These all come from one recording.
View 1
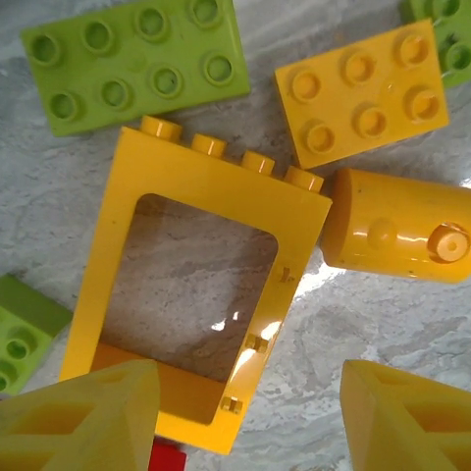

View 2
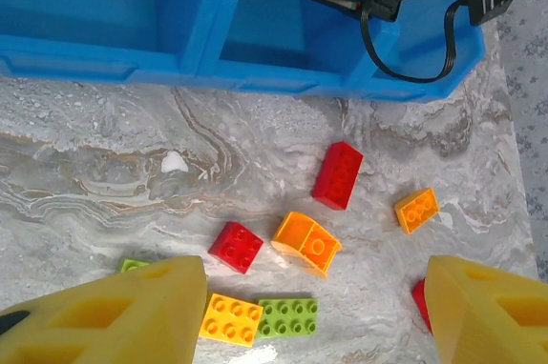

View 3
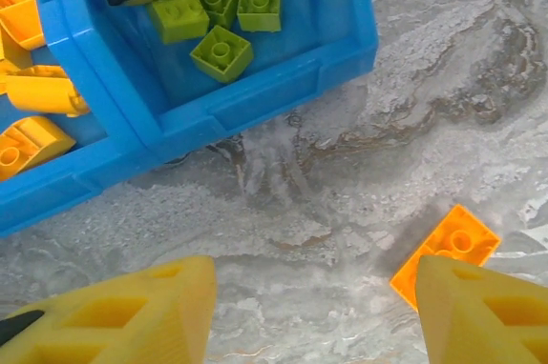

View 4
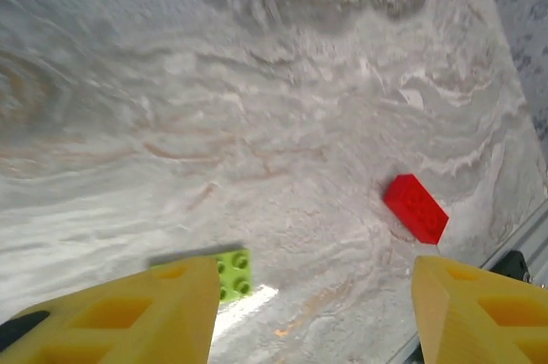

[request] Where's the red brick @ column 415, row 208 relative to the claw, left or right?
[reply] right
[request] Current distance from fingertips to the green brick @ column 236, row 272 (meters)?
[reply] 0.171
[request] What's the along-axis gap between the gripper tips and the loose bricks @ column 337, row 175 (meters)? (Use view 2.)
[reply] 0.255
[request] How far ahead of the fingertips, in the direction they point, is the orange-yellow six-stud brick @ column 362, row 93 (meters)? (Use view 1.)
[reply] 0.054
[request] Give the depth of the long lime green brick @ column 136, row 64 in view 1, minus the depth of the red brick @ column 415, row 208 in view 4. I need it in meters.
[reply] -0.221
